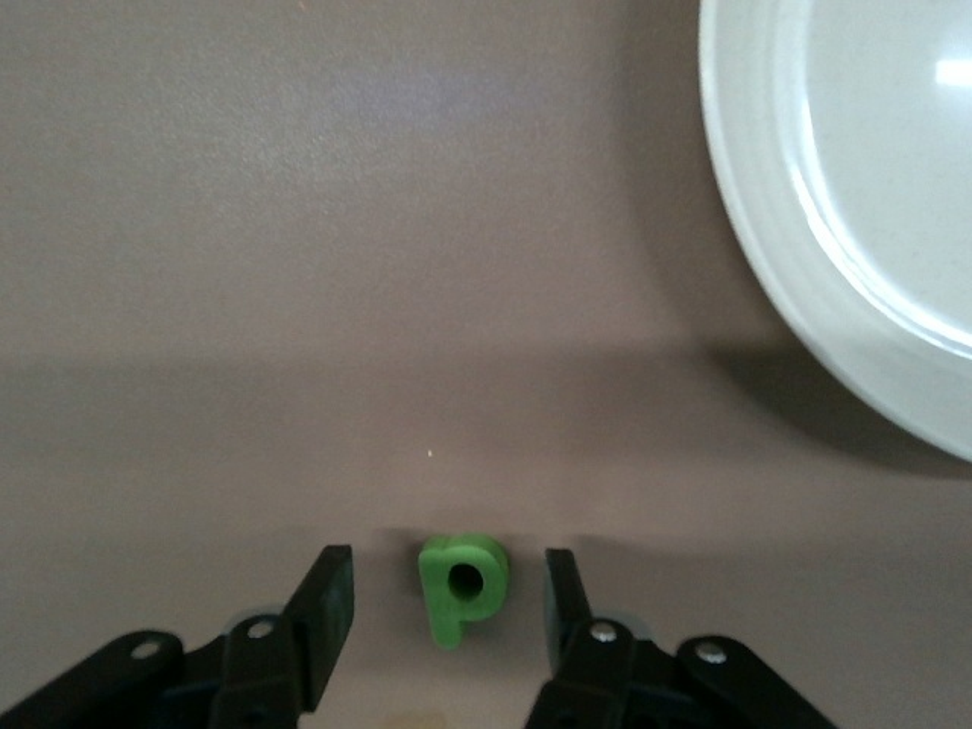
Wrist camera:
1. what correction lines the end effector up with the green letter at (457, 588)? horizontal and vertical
Needs 0.2 centimeters right and 0.6 centimeters down to point at the green letter at (457, 588).
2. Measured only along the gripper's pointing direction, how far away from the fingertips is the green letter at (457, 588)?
Estimated 0.7 centimeters.
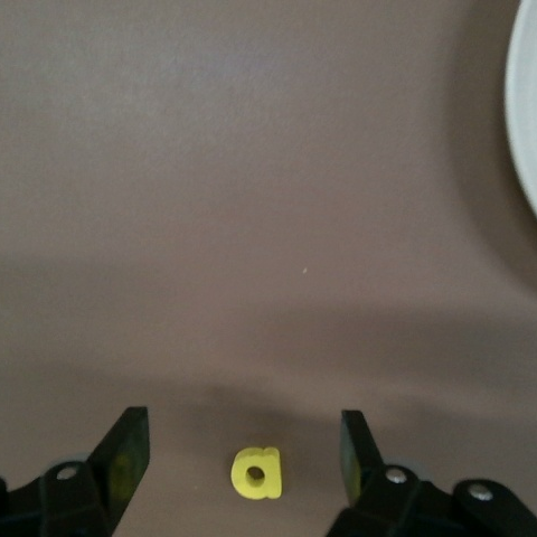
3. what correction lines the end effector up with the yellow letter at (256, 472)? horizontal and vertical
Needs 0.2 centimeters right and 5.2 centimeters down to point at the yellow letter at (256, 472).
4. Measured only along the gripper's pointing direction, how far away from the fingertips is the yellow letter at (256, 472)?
Estimated 5.4 centimeters.
